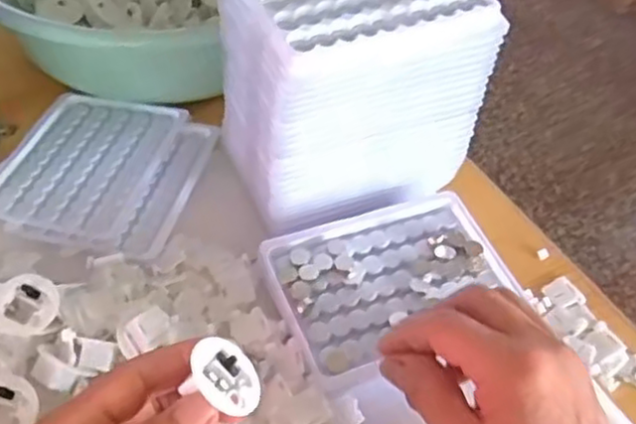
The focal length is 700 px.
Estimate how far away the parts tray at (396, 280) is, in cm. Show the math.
Edges: (289, 326), (478, 224)
Real size ≈ 12.1 cm
Apparent size = √((478 - 289)² + (326 - 224)²) = 215 px
Depth = focal length · real size / apparent size = 700 · 12.1 / 215 = 39.4 cm
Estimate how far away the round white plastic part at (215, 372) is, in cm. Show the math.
Edges: (189, 361), (261, 393)
Real size ≈ 3.1 cm
Apparent size = √((261 - 189)² + (393 - 361)²) = 79 px
Depth = focal length · real size / apparent size = 700 · 3.1 / 79 = 27.5 cm
